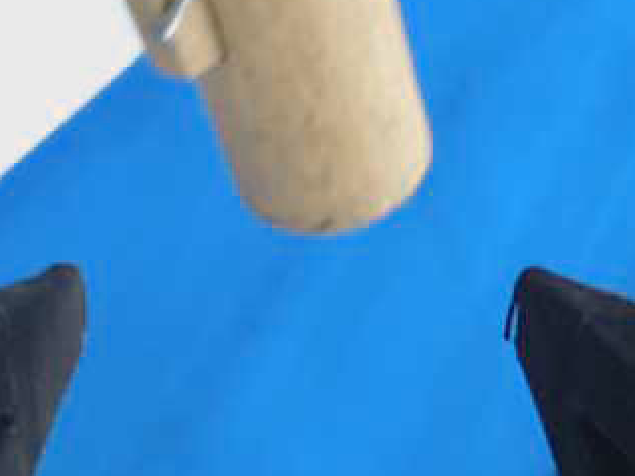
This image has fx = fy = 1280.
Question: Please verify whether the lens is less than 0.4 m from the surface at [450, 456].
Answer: No

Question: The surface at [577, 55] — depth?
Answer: 0.615 m

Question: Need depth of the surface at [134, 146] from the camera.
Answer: 0.390 m

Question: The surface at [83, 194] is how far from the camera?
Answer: 0.374 m

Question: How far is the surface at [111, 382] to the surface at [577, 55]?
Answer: 0.325 m

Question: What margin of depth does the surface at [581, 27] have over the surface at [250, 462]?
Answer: 0.189 m

